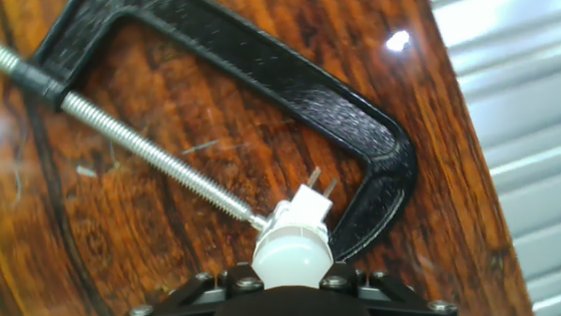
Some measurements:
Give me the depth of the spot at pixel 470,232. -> 14.6 inches from the camera.
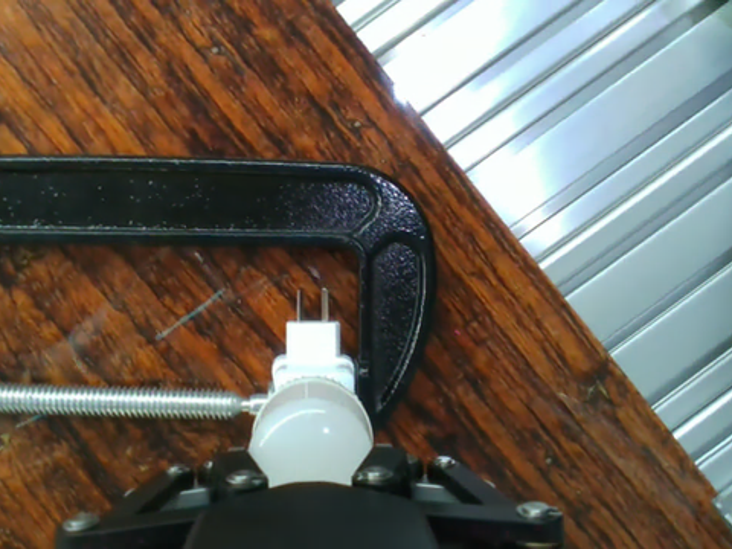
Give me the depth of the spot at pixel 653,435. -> 15.4 inches from the camera.
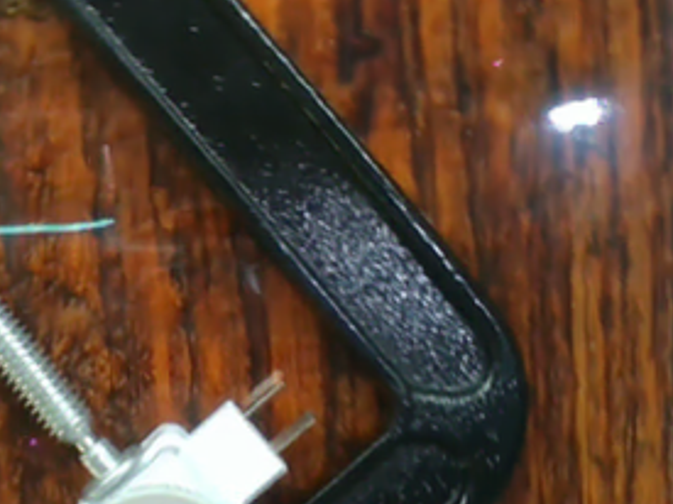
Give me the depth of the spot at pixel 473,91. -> 14.4 inches from the camera.
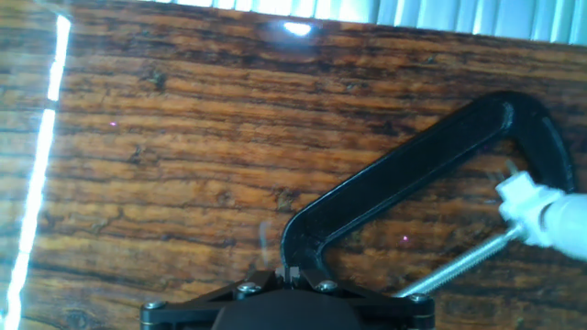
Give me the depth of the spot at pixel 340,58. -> 16.3 inches from the camera.
